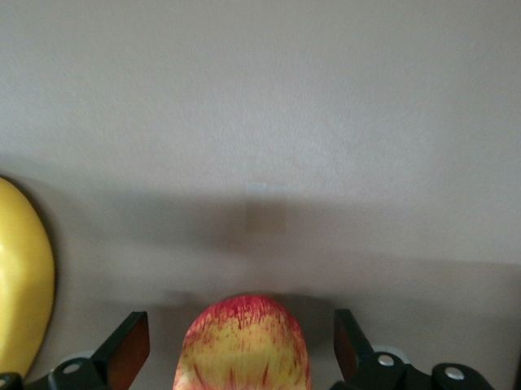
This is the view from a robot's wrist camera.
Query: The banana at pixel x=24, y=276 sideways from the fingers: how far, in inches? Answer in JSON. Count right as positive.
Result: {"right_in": -4.6}
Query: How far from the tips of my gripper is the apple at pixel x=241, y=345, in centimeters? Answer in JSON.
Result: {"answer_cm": 2.4}
